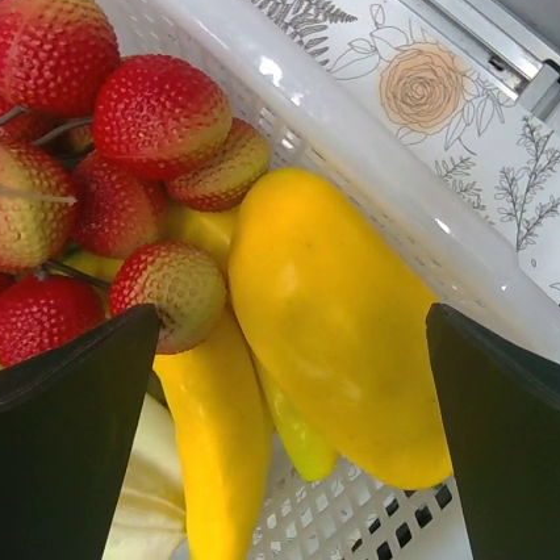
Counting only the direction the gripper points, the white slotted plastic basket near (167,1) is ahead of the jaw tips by 6.2 cm.
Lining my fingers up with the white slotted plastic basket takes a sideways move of 3.4 cm left.
